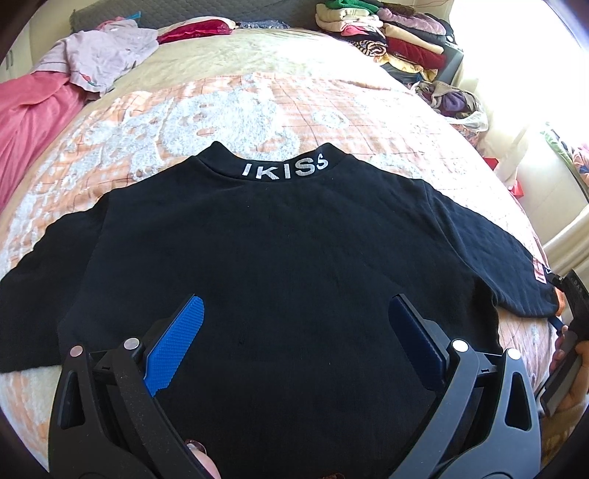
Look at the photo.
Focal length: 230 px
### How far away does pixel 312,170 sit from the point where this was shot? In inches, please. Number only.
9.0

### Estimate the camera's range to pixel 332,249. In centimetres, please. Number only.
18.9

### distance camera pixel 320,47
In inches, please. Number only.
28.6

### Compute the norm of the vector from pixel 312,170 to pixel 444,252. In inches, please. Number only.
6.5

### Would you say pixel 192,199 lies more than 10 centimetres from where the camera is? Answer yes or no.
yes

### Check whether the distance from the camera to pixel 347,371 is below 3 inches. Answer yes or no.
no

